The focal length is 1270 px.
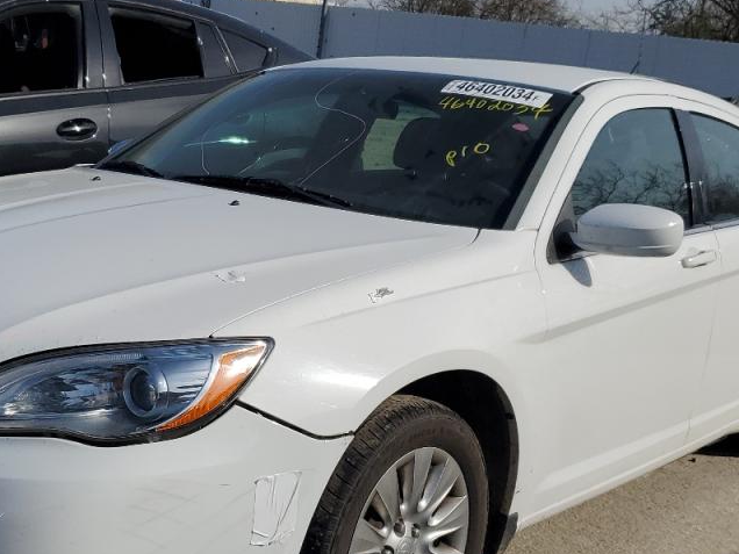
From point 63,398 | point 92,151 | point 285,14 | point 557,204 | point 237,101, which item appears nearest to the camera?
point 63,398

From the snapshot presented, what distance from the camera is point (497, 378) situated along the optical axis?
335 centimetres

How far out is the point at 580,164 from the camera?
3.90 meters

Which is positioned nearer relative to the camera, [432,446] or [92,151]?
[432,446]

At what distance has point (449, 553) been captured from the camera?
3319mm

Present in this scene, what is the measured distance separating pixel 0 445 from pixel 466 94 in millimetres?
2167

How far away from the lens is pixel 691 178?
14.8ft

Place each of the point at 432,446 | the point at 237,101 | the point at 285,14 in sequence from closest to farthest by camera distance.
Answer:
the point at 432,446, the point at 237,101, the point at 285,14

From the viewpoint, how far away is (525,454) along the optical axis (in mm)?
3545

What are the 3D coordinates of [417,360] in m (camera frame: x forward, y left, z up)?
(3.07, -0.12, -0.20)

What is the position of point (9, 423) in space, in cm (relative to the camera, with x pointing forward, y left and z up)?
(259, 75, -30)

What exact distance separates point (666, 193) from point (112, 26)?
3.42m

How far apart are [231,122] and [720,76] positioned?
951 inches

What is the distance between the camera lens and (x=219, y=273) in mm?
3023

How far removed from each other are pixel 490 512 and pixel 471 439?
410 millimetres

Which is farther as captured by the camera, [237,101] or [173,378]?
[237,101]

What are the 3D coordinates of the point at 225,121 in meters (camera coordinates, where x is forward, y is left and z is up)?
(4.50, 0.51, 0.55)

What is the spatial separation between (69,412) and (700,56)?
26232mm

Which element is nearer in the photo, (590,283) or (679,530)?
(590,283)

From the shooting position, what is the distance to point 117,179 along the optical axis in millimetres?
4161

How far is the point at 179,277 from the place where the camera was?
9.79ft

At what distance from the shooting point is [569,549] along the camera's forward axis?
4.36m

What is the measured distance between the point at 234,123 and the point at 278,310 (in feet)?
5.66
